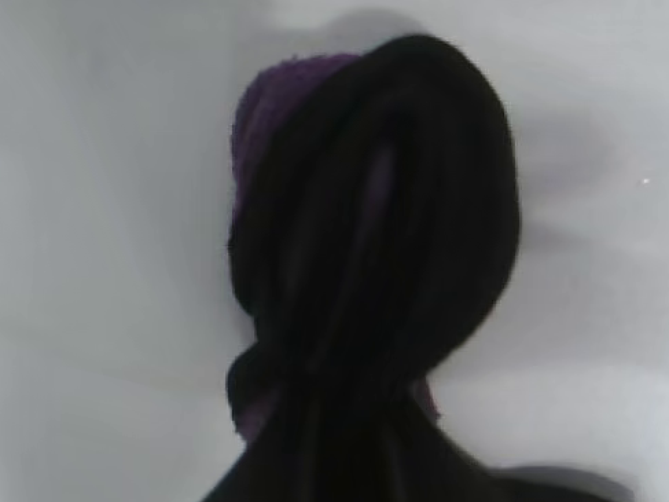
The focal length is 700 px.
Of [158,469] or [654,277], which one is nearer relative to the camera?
[654,277]

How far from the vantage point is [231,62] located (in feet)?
0.52

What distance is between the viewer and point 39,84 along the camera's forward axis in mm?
170

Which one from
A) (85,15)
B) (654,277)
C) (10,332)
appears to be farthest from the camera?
(10,332)

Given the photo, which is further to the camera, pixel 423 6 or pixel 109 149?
pixel 109 149

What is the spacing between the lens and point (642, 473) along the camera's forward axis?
0.495 ft

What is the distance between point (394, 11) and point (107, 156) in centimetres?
7.6

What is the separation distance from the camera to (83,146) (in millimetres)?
171

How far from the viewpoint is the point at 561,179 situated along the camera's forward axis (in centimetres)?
14.4

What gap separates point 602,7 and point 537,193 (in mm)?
38

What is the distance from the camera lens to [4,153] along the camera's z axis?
0.582ft

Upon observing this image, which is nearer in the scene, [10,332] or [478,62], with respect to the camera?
[478,62]

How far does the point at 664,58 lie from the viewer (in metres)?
0.14

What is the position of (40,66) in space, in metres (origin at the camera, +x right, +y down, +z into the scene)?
(-0.071, -0.044, 0.169)

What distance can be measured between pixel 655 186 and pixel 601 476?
0.06 m

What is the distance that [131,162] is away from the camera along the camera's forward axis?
169mm

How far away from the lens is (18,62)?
0.560 feet

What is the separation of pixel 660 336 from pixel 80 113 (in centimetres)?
13.8

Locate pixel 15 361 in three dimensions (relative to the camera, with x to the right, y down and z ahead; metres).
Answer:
(-0.086, 0.030, 0.191)

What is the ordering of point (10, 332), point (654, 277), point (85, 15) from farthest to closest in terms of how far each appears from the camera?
point (10, 332)
point (85, 15)
point (654, 277)

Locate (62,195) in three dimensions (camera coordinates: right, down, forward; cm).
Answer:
(-6.8, -1.4, 17.6)
